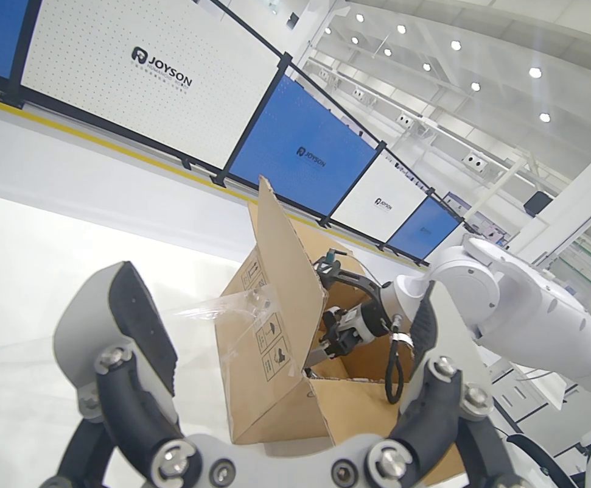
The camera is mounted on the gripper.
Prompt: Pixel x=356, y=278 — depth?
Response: approx. 15.9 in

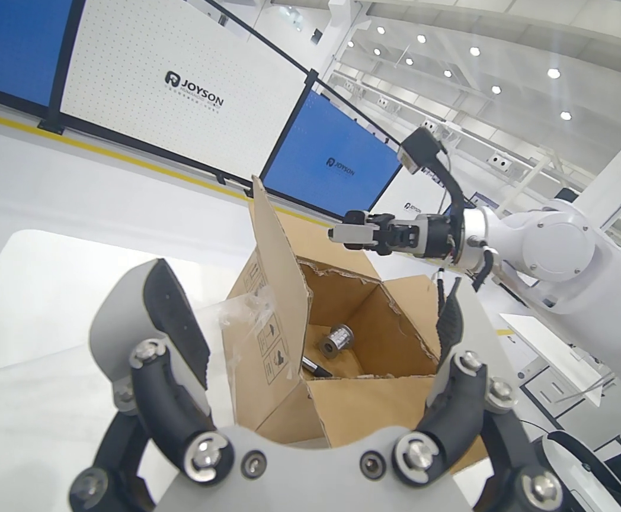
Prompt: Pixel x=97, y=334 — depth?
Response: approx. 3.1 in

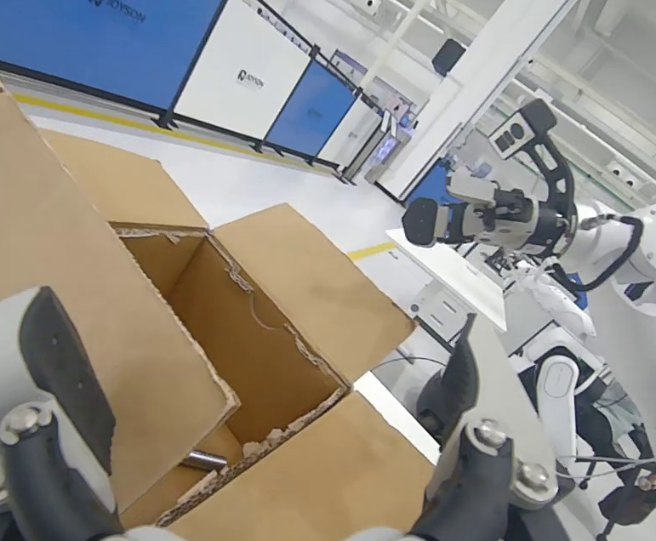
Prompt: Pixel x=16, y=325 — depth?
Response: approx. 3.0 in

